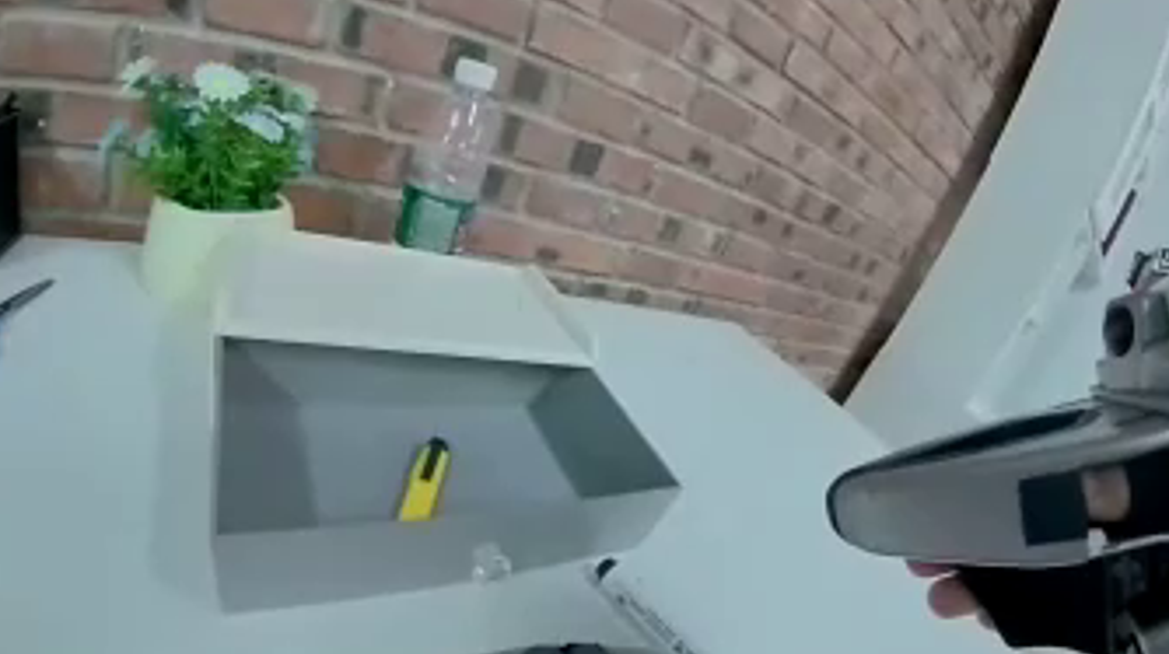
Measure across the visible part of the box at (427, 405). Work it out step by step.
Physical size ≈ 24.8 cm
Edge pixels: (213, 432), (602, 383)
Size in pixels = √((602 - 213)² + (432 - 383)²) = 392 px
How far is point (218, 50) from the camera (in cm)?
37.7
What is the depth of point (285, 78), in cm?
41.7
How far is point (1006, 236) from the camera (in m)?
0.91
